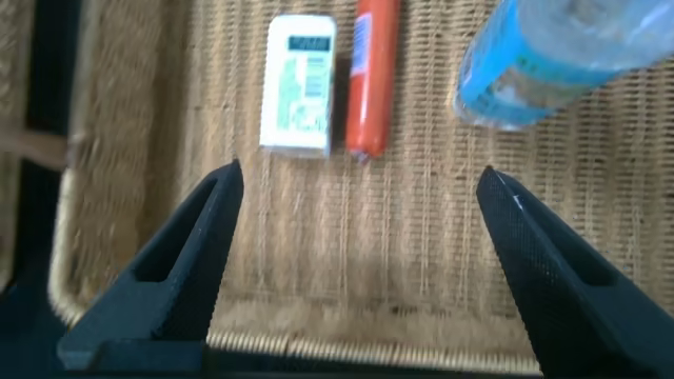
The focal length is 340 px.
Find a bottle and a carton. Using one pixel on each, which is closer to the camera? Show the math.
Bottle: pixel (548, 53), depth ~ 13.5 cm
Carton: pixel (298, 85), depth ~ 20.3 cm
Comparison: 13.5 < 20.3
Answer: bottle
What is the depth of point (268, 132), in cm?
20.5
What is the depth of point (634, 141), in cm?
23.8
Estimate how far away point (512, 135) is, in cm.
24.3
